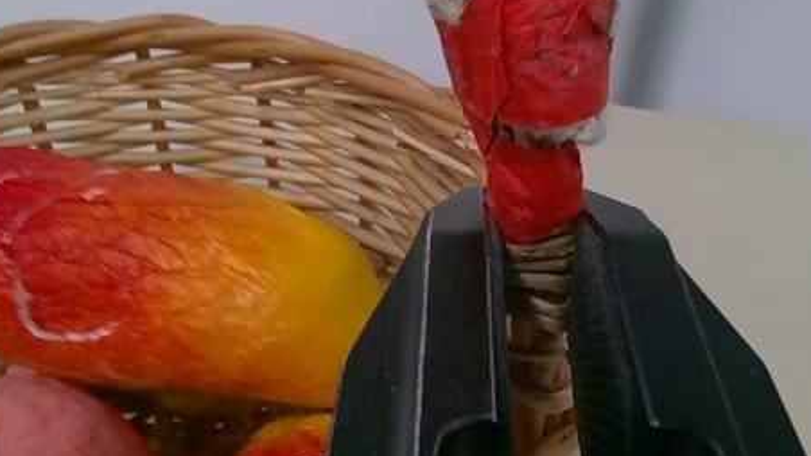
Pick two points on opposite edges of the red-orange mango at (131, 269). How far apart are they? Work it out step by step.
True size: about 4.8 cm
Edge pixels: (112, 385), (148, 172)
Size in the image = sqrt((148 - 112)^2 + (385 - 172)^2) = 216 px
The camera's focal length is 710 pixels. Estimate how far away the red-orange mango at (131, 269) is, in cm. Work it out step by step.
Depth = focal length * true size / size in the image = 710 * 4.8 / 216 = 15.8 cm
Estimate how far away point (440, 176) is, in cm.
18.7
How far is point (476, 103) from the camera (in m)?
0.073
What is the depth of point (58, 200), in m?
0.155
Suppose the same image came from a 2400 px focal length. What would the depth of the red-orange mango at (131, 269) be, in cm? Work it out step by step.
Depth = focal length * true size / size in the image = 2400 * 4.8 / 216 = 53.3 cm
